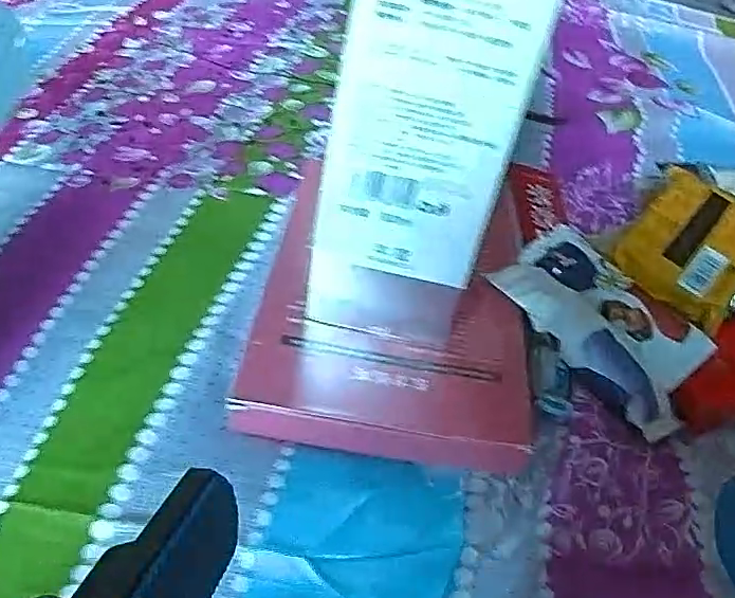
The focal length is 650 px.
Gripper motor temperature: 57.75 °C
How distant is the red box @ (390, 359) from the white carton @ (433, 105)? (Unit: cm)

around 11.0 centimetres

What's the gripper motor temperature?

57.75 °C

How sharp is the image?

Somewhat blurry, with small text unreadable.

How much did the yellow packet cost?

I can't tell the yellow packet's price from this photo.

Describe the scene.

A tall white box with printed text and a barcode stands over a flat pinkish-red box on a colorful striped, floral cloth. To the right are a yellow packet, a crumpled printed wrapper and some red items. A dark gripper finger shows at the lower left.

